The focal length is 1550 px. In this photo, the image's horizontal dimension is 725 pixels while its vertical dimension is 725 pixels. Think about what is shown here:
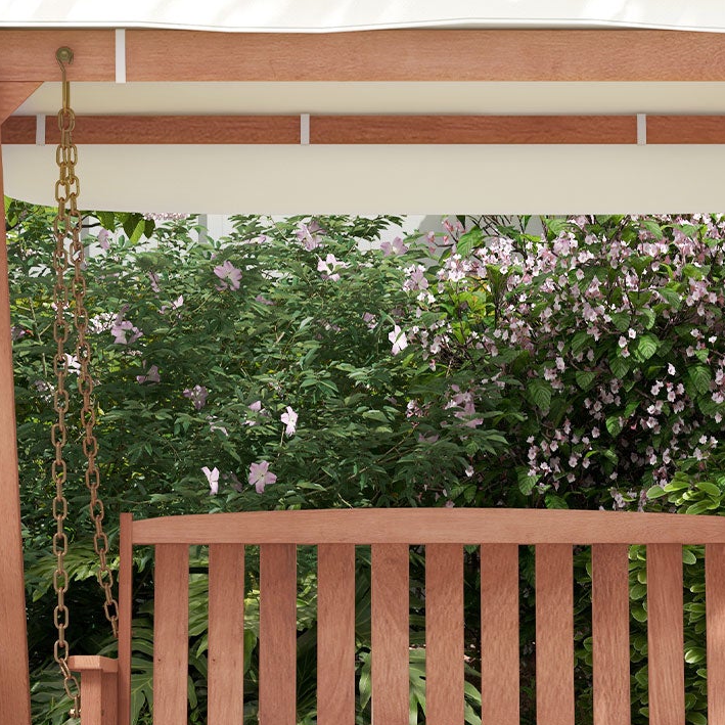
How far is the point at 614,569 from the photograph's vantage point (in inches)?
144

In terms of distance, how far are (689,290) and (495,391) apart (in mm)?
724

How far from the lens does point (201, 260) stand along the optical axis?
5.50m

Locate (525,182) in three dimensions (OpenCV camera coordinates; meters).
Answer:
(0.38, -0.41, 3.62)

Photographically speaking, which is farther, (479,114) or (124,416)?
(124,416)

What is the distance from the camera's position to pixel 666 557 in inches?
143

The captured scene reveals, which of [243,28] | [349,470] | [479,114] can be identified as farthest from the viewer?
[349,470]

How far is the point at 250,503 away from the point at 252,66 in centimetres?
232

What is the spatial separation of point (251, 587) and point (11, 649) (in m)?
1.89

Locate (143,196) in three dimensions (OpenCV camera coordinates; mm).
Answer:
(-516, -388, 3749)

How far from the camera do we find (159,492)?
5117 mm

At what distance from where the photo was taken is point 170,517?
3511 mm

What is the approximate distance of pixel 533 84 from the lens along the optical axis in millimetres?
3135

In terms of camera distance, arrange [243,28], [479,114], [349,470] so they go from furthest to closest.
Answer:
[349,470], [479,114], [243,28]

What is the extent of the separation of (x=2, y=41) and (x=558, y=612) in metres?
1.78

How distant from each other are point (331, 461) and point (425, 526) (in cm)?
153

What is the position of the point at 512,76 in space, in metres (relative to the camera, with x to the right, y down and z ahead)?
(0.27, -0.50, 2.78)

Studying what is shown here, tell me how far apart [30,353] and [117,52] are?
2.70m

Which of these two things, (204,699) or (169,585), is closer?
(169,585)

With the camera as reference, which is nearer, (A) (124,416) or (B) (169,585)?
(B) (169,585)

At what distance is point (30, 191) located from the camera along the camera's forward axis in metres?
3.82

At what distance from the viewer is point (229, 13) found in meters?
2.65

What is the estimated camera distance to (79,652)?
5335 mm
